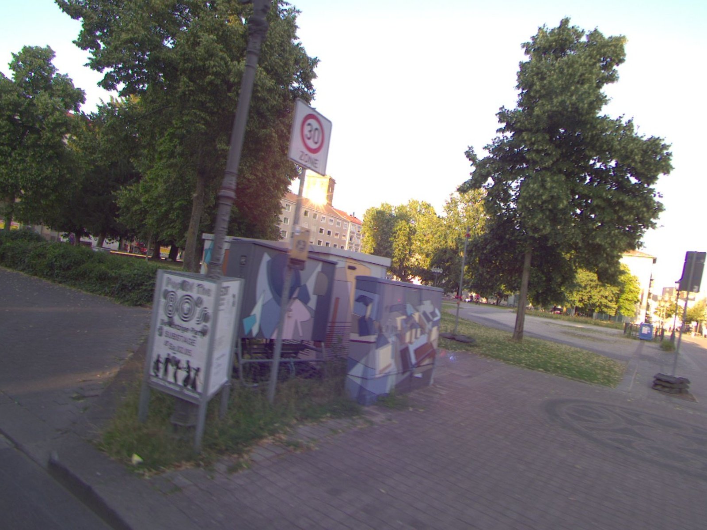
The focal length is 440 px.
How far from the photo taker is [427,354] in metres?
6.03

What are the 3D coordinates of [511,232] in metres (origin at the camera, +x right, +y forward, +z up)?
(5.14, 13.87, 1.02)

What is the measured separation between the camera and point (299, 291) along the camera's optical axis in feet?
17.4

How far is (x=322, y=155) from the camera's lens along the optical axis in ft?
15.2

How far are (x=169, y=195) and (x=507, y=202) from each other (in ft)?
50.2

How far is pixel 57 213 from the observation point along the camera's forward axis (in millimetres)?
33877

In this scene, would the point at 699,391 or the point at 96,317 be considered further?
the point at 699,391

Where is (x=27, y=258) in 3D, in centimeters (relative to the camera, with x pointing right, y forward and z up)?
(-1108, 1552, 19)

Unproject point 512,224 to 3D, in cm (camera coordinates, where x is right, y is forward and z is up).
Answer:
(508, 1367, 123)

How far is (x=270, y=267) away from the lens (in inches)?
196

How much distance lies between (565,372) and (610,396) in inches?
59.9

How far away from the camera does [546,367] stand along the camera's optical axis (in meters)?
9.13

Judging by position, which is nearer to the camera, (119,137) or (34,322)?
(34,322)

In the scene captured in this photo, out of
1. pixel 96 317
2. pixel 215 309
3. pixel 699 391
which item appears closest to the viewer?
pixel 215 309

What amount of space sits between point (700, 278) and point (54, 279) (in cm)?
1737

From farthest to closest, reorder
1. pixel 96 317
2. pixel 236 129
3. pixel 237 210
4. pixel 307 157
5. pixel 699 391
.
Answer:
pixel 237 210, pixel 699 391, pixel 96 317, pixel 307 157, pixel 236 129

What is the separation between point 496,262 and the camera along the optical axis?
46.8 ft

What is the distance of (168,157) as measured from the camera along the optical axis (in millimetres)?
25338

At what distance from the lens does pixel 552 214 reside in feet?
38.8

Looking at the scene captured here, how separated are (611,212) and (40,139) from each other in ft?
121

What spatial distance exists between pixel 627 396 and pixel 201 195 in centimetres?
1645

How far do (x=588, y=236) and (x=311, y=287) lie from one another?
9706 millimetres

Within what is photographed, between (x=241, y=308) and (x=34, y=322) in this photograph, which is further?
(x=34, y=322)
